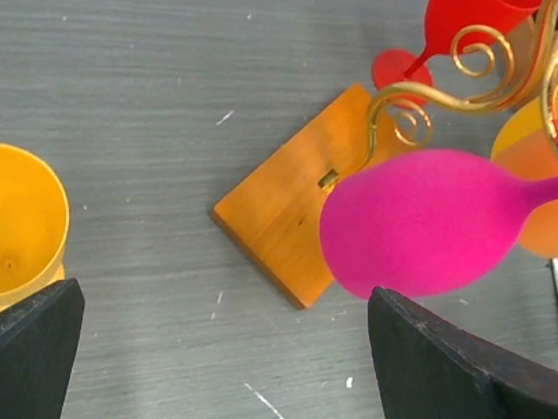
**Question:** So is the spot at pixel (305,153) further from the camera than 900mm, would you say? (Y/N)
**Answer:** N.

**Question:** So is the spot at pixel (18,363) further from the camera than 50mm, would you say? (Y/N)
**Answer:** Y.

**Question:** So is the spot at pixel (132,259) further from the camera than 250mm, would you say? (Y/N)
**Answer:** Y.

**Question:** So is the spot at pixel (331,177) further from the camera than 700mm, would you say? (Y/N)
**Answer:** N.

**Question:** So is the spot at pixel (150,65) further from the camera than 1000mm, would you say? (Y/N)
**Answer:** N.

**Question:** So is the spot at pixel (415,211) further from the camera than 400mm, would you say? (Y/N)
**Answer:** N.

